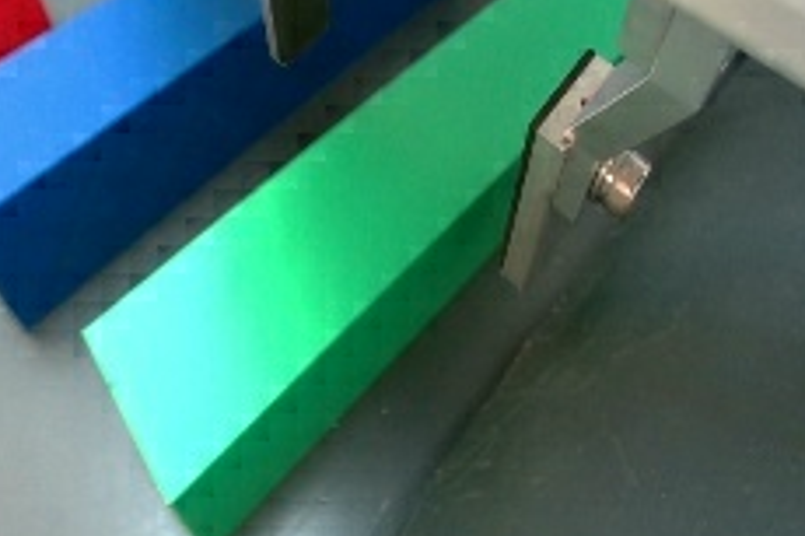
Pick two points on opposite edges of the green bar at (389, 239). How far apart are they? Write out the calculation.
Real size: about 5.4 cm
Edges: (305, 155), (449, 299)
Size in pixels = sqrt((449 - 305)^2 + (299 - 155)^2) = 204 px
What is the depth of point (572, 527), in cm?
10.5
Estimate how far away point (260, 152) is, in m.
0.193
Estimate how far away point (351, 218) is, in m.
0.136
